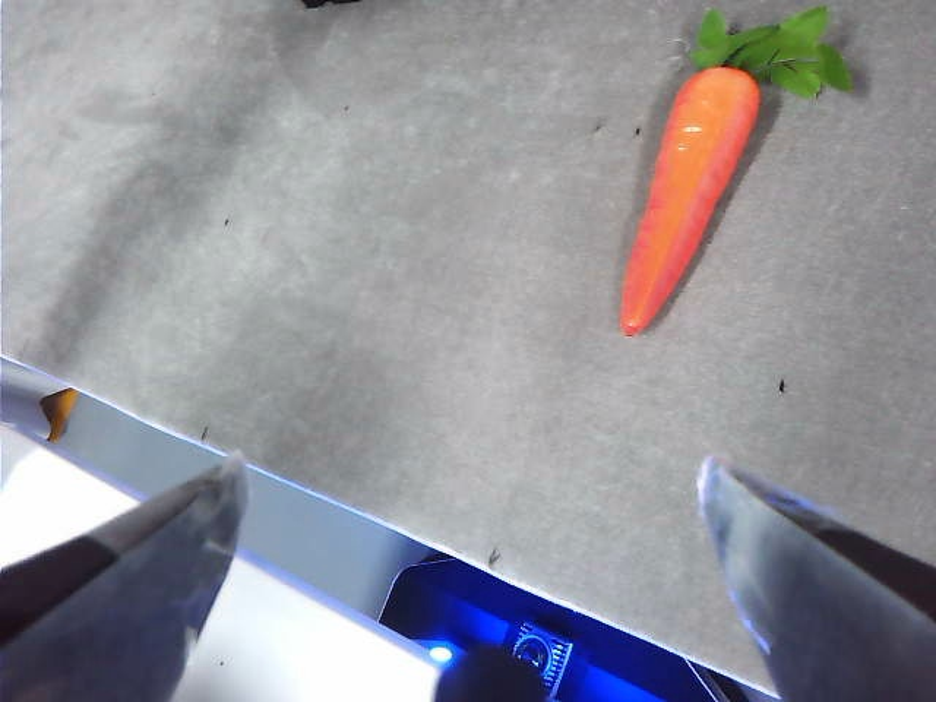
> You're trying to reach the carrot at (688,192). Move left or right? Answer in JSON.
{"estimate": "right"}
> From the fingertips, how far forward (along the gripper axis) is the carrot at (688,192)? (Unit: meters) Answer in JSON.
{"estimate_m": 0.216}
